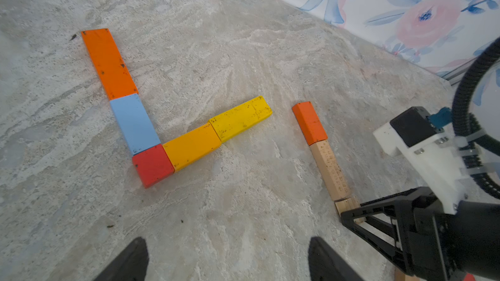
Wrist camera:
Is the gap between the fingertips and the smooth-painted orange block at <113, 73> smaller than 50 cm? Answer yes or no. yes
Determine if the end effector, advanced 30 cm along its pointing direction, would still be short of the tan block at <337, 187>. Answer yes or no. no
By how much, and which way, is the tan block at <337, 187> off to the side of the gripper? right 14.2 cm
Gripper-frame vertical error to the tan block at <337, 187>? down 10.6 cm
